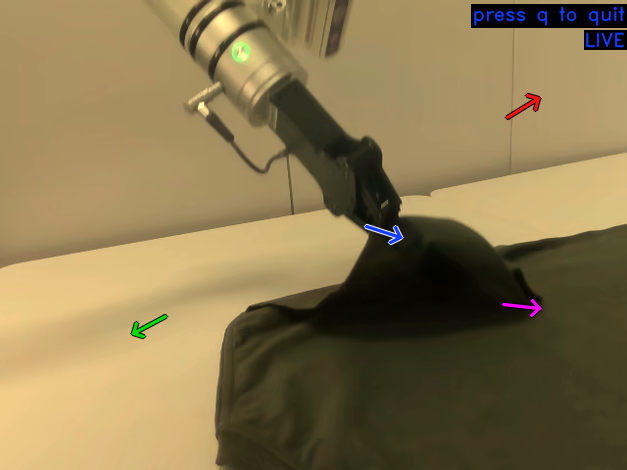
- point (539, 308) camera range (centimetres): 47
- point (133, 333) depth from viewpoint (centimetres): 51
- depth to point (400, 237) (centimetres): 47
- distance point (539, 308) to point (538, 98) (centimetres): 62
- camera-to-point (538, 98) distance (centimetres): 99
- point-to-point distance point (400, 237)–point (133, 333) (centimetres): 24
